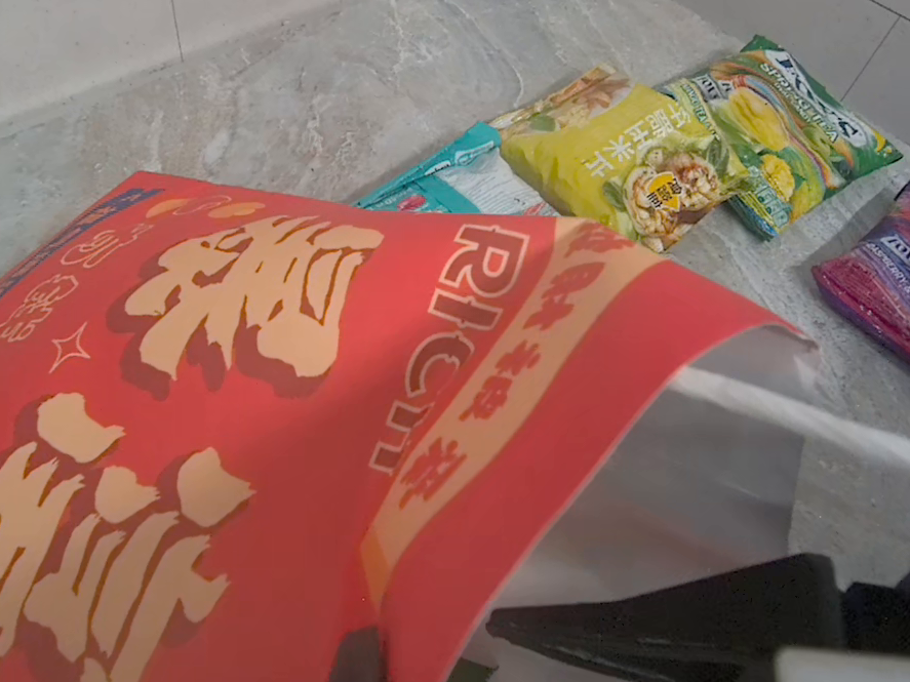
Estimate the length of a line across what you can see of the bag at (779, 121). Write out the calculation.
True size ~ 12.3 cm
Edge pixels: (736, 54), (826, 196)
Size in pixels = sqrt((826 - 736)**2 + (196 - 54)**2) = 168 px
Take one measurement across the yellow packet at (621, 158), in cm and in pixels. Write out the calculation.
True size ~ 12.9 cm
Edge pixels: (563, 89), (683, 233)
Size in pixels = sqrt((683 - 563)**2 + (233 - 89)**2) = 187 px
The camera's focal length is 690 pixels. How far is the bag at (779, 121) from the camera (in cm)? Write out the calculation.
Depth = focal length * true size / size in pixels = 690 * 12.3 / 168 = 50.5 cm
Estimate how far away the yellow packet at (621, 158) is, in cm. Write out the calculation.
Depth = focal length * true size / size in pixels = 690 * 12.9 / 187 = 47.6 cm
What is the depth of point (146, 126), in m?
0.465
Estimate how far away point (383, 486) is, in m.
0.122
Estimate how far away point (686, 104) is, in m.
0.497
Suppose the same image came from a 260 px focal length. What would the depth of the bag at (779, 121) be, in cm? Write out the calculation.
Depth = focal length * true size / size in pixels = 260 * 12.3 / 168 = 19.0 cm
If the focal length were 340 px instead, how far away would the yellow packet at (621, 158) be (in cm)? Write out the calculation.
Depth = focal length * true size / size in pixels = 340 * 12.9 / 187 = 23.5 cm
